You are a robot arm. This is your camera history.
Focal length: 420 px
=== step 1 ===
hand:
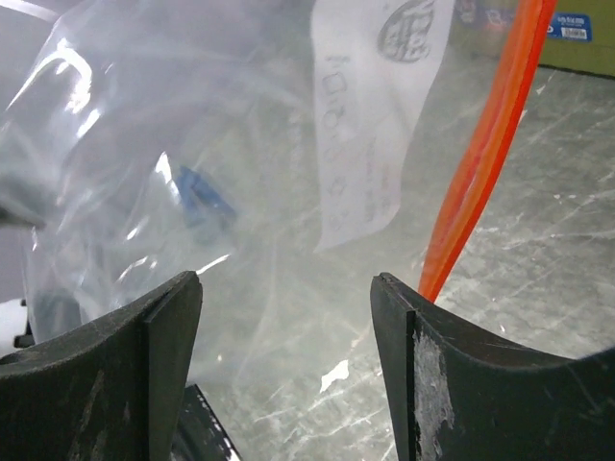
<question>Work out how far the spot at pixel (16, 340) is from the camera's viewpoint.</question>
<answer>Roughly 40.8 centimetres.</answer>
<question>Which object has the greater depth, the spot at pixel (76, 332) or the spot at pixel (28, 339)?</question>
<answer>The spot at pixel (28, 339).</answer>
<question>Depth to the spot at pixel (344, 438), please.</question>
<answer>Roughly 35.6 centimetres.</answer>
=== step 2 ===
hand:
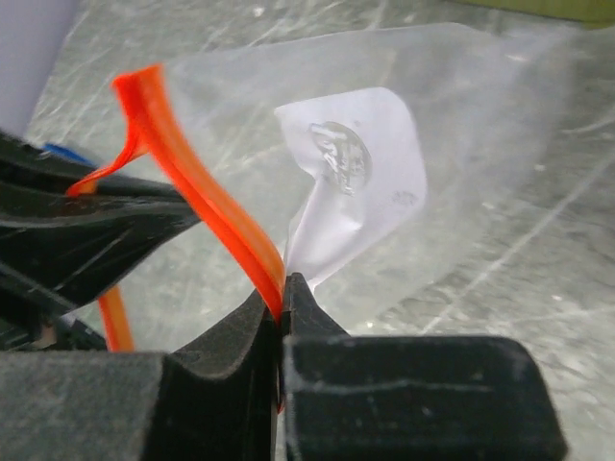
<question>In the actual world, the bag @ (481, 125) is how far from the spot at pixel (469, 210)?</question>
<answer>Roughly 7.8 centimetres.</answer>
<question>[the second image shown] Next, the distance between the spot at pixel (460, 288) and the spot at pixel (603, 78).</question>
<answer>Roughly 20.8 centimetres.</answer>
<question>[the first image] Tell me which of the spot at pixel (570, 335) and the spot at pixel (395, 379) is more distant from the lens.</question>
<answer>The spot at pixel (570, 335).</answer>
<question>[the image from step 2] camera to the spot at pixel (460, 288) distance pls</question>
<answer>Roughly 35.9 centimetres.</answer>
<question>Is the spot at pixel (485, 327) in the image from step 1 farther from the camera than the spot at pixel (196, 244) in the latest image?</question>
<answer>Nope.</answer>
